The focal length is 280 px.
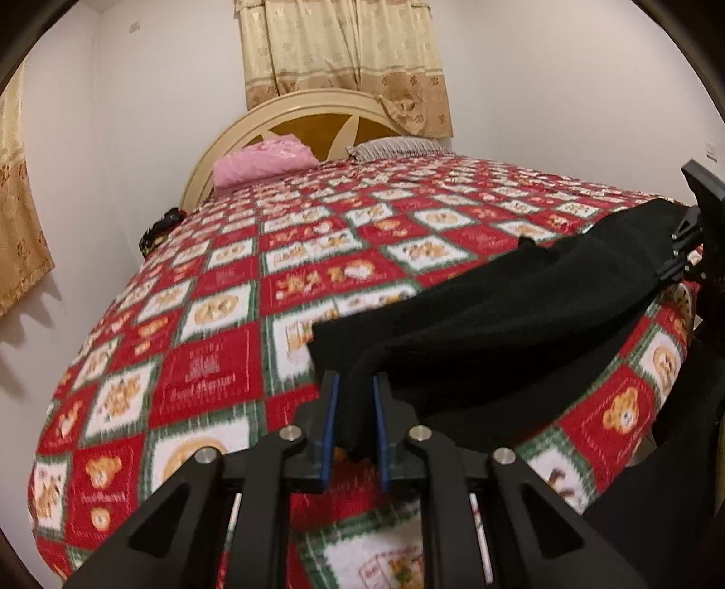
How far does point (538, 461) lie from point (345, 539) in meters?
0.107

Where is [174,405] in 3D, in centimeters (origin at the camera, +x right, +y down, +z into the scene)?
(-13.8, 7.4, 17.0)

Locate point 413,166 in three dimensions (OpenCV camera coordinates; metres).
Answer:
(0.239, -0.575, 1.001)

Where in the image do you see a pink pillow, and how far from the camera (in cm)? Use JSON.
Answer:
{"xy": [263, 158], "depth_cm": 125.6}

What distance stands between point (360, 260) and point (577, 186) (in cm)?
88.9

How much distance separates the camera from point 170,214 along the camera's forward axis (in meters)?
1.442

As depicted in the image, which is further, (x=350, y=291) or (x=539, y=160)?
(x=539, y=160)

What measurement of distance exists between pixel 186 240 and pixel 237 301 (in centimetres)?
48.7

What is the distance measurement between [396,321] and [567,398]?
0.130 meters

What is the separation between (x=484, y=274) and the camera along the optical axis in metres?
0.234

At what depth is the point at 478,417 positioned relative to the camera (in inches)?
5.36

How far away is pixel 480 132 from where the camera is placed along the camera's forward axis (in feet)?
6.154

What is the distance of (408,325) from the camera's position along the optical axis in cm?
18.7

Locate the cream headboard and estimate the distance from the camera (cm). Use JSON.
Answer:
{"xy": [316, 108], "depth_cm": 148.6}

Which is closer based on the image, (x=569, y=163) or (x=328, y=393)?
(x=328, y=393)

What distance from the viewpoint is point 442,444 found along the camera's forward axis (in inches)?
2.72

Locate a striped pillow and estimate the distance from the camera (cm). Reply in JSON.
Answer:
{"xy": [399, 147], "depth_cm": 151.0}

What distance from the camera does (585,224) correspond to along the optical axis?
336mm

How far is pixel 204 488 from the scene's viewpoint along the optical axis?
5.0 cm

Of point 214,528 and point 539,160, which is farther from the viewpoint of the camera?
point 539,160
